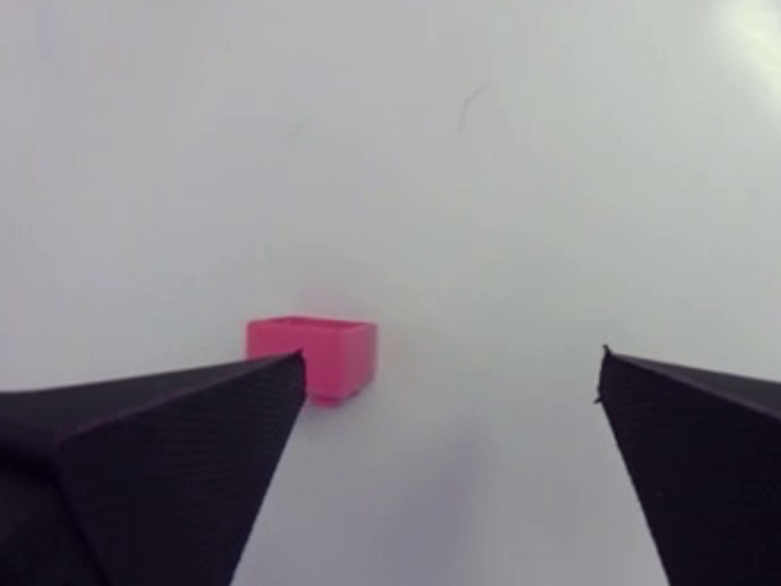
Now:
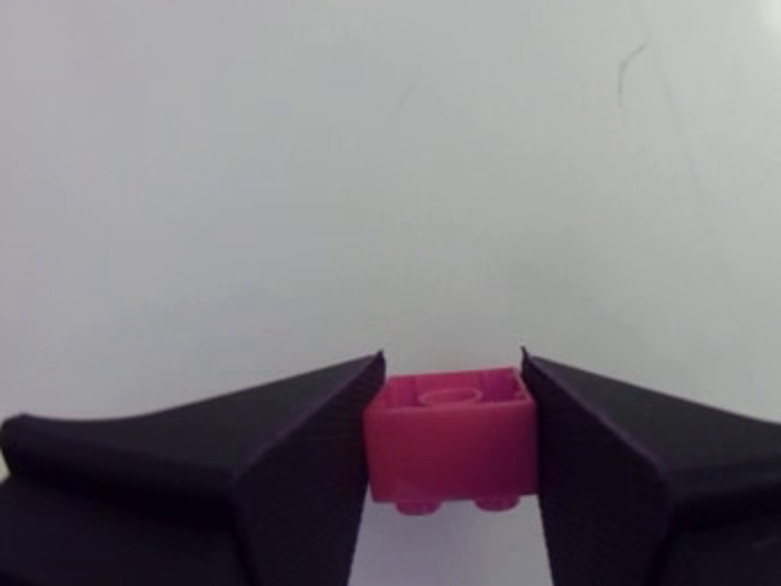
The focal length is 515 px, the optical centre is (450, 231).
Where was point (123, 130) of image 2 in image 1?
[83, 156]
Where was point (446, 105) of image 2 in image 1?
[324, 140]
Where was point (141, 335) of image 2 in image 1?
[96, 324]
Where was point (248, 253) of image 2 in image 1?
[177, 257]
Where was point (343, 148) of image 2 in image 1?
[248, 175]
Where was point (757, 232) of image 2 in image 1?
[576, 239]
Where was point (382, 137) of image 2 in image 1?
[276, 166]
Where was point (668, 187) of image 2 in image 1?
[496, 203]
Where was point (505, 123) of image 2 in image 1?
[367, 154]
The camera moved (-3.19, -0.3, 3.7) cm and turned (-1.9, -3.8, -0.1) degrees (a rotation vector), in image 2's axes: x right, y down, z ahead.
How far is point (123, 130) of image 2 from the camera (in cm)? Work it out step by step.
Match in image 1: (83, 156)
Lens distortion: too large to triangulate
Depth ~ 16.7 cm
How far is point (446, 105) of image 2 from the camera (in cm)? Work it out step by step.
Match in image 1: (324, 140)
Lens distortion: small
Corrected for the turn = (324, 140) rotated by (1.9, 3.8, 0.1) degrees = (359, 123)
Parallax in x = 359 - 446 = -87 px
Pixels from centre = 359 - 450 = -91 px
Depth = (focal length * move right - pixels from centre * move ahead) / parallax = (515 * (-3.19) - (-91) * 3.7) / (-87) = (-1642.85 - (-336.7)) / (-87) = -1306.15 / (-87) = 15.0 cm
